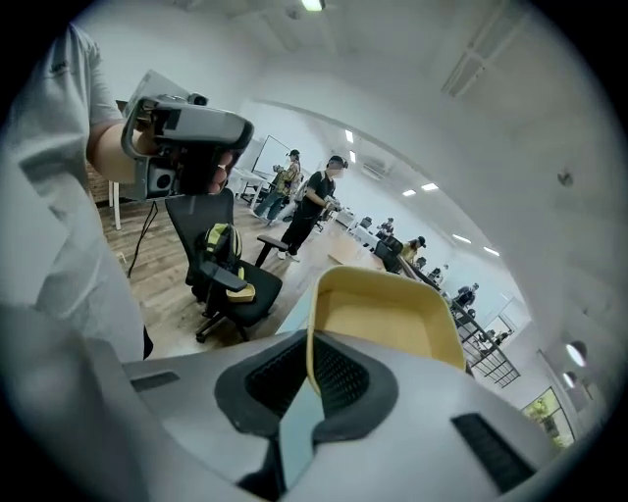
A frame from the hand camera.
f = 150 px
the tray near x=388, y=315 depth: 0.147 metres
measured distance the point at x=402, y=141 to the tray near x=388, y=315: 2.205 metres
the point at x=418, y=132 distance from viewpoint: 1.295 metres
the point at x=235, y=135 to the point at x=268, y=352 dist: 0.172 metres
deeper of the point at x=297, y=118 and the point at x=282, y=346: The point at x=297, y=118
